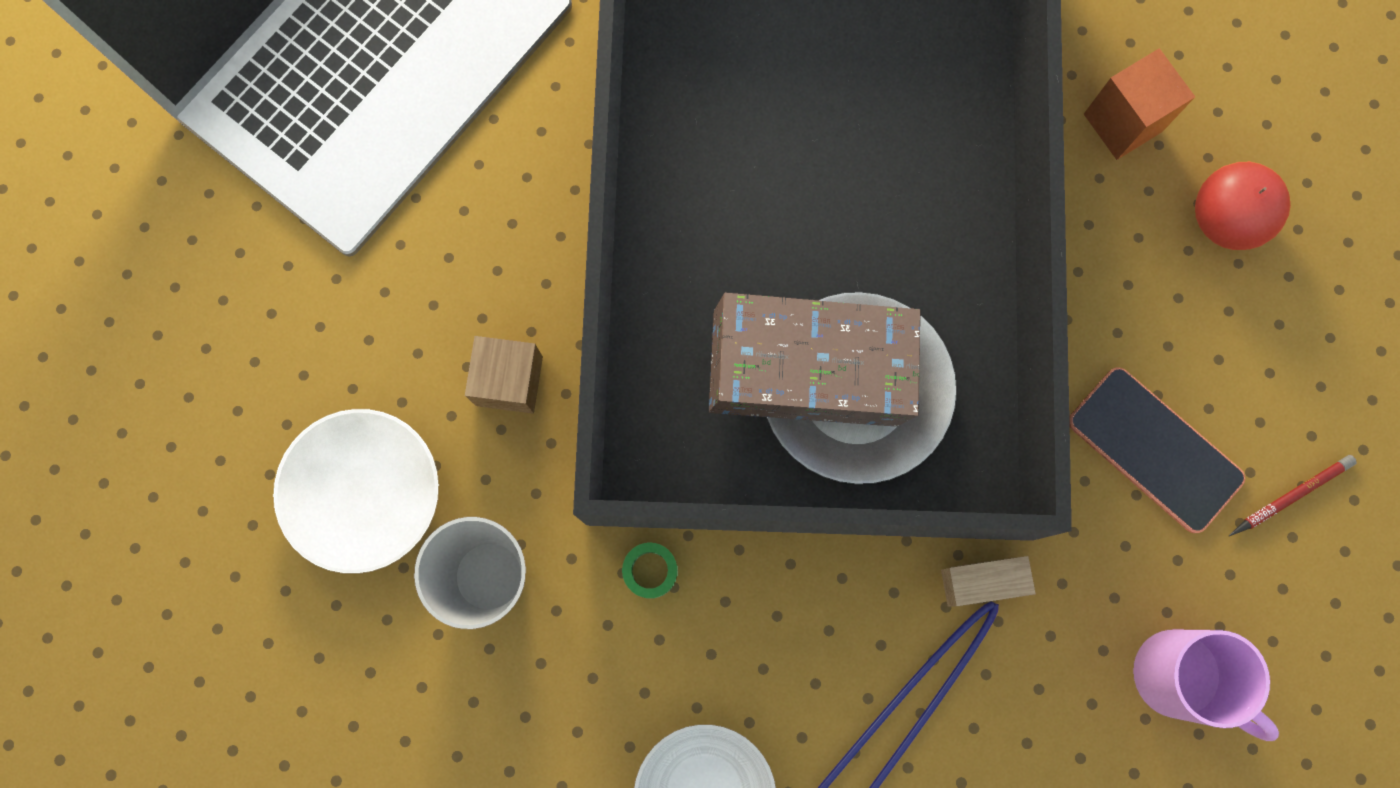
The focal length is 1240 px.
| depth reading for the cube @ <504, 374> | 1081mm |
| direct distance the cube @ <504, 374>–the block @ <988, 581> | 456mm |
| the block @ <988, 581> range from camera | 1062mm |
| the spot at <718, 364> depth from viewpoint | 1047mm |
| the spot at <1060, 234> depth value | 1035mm |
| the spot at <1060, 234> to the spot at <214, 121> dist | 783mm |
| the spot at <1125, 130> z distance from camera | 1128mm |
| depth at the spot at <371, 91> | 1174mm |
